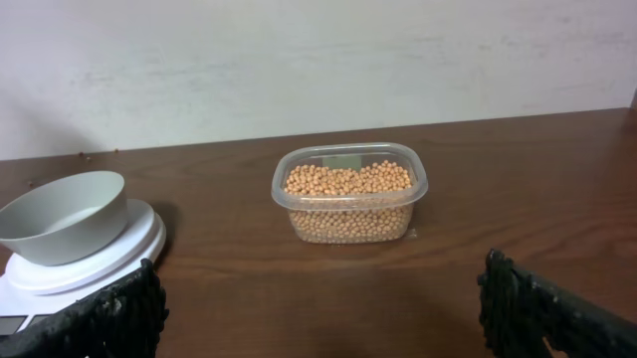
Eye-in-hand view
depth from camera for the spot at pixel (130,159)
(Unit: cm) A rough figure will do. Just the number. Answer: 61
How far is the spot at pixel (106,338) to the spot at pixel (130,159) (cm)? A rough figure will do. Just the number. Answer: 62
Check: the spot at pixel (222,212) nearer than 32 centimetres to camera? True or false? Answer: false
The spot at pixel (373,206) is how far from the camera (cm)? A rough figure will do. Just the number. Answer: 30
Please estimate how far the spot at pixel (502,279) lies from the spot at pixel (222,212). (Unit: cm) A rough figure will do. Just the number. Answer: 39
